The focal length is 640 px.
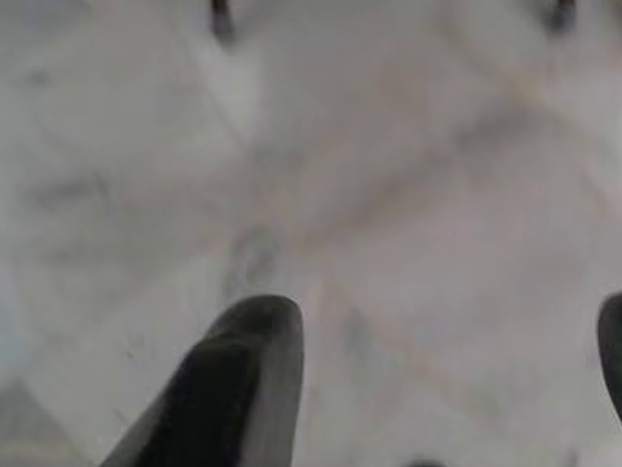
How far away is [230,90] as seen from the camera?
821 mm

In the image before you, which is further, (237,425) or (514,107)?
(514,107)

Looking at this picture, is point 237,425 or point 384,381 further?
point 384,381

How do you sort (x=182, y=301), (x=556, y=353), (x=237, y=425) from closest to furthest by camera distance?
(x=237, y=425), (x=556, y=353), (x=182, y=301)

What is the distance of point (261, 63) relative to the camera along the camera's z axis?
82.7 centimetres

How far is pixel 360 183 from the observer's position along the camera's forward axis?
73.4cm

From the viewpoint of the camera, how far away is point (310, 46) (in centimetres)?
82.7

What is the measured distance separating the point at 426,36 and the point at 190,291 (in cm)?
42.6

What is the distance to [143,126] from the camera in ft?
2.713

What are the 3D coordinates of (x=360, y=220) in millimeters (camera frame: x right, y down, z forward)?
(56, -12, 709)

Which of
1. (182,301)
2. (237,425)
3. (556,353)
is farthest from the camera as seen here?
(182,301)

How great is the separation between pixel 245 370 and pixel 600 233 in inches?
25.42

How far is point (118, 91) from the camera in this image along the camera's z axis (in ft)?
2.770

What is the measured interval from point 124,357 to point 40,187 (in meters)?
0.258

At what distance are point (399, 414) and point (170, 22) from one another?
1.877ft

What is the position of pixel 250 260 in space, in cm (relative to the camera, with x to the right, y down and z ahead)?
(-6.7, 3.2, 72.7)

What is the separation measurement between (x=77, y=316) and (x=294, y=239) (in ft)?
0.919

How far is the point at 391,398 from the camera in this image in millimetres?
635

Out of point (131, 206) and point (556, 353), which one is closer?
point (556, 353)

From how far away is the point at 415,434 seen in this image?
2.033 ft

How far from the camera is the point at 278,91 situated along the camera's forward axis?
81.1 centimetres

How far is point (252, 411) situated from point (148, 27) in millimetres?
864

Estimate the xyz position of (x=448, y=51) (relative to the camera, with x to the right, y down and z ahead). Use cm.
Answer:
(17.0, -22.4, 78.8)
